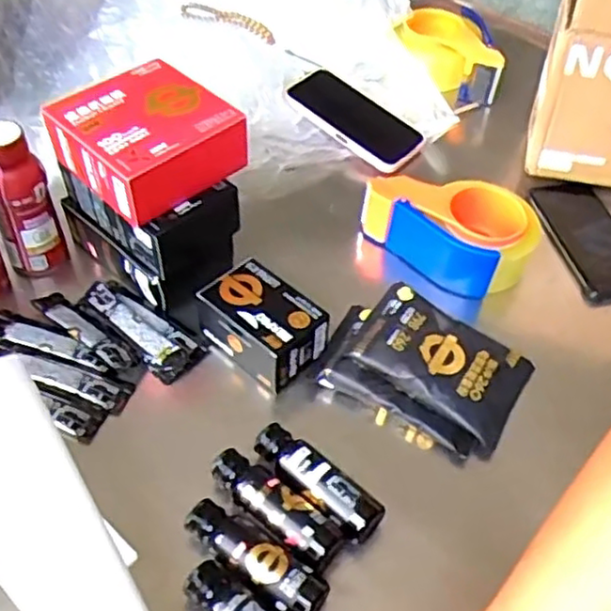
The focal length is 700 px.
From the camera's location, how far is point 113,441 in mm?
566

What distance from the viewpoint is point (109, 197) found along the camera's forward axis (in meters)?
0.588

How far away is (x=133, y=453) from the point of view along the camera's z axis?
56.0 cm

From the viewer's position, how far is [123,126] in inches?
22.66

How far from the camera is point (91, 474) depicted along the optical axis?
54.3 centimetres

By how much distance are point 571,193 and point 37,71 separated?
691 millimetres

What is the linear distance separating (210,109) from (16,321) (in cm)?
26.6

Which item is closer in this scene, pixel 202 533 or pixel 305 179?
pixel 202 533

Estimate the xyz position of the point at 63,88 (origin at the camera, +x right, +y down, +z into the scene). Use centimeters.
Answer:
(-30.3, -27.1, 87.2)

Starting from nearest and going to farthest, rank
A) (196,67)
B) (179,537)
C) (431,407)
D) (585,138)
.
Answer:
(179,537), (431,407), (585,138), (196,67)

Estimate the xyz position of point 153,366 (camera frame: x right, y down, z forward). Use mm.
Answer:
(-133, 53, 611)

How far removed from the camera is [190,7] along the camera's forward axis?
3.052 ft

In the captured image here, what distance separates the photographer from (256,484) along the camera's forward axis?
50.3 centimetres

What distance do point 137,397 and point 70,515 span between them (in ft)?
0.466

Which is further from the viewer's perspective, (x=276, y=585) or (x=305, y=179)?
(x=305, y=179)

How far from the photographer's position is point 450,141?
2.966 feet

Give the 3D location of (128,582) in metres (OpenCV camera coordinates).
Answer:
(-0.117, 0.182, 0.457)

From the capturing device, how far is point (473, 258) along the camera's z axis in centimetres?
65.9

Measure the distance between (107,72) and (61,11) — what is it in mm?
142

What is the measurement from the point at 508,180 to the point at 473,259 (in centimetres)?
30.2

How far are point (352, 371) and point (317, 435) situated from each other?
60 mm

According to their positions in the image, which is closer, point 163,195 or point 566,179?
point 163,195

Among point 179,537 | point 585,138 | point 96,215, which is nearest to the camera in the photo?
point 179,537
